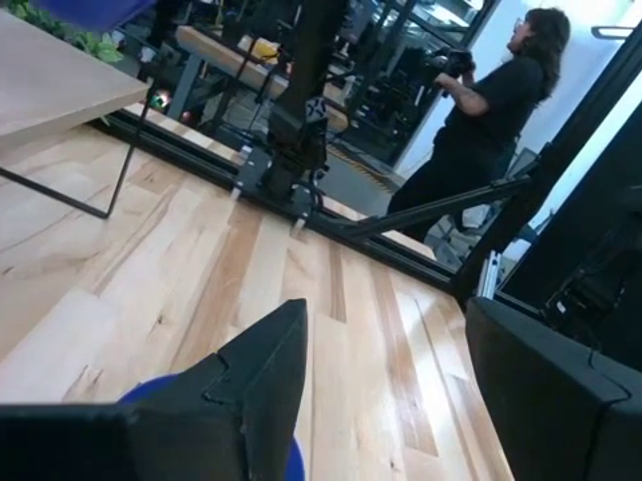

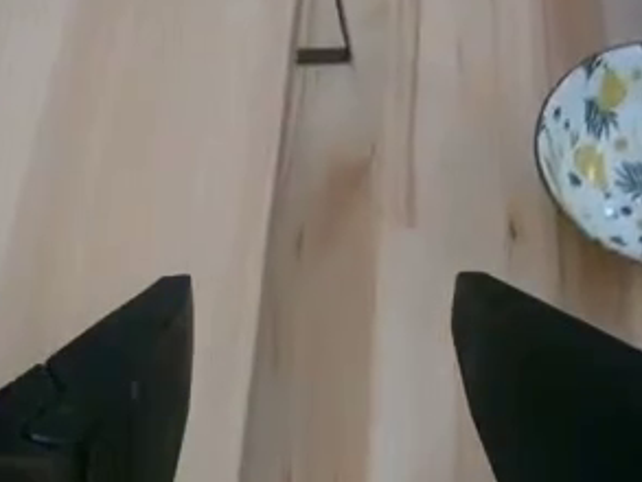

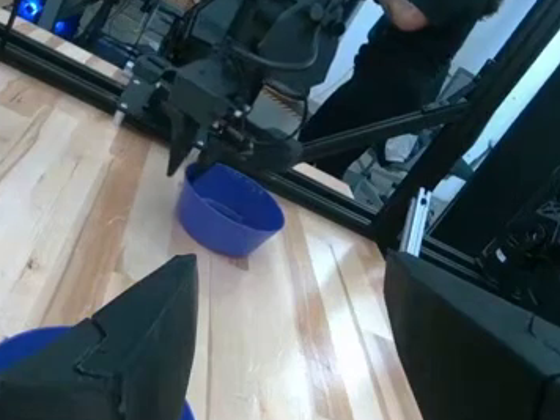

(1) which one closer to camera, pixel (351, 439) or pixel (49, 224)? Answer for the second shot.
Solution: pixel (49, 224)
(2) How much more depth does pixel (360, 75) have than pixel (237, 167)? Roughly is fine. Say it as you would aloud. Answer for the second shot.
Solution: eighteen centimetres
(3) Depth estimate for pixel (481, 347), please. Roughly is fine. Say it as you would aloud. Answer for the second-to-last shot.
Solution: ten centimetres
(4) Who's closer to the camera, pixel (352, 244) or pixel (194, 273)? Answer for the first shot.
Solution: pixel (194, 273)
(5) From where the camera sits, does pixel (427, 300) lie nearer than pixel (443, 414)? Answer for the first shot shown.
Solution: no
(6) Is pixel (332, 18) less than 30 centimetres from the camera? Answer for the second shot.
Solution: no
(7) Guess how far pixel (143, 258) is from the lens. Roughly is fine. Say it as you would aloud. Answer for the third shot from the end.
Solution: forty-five centimetres
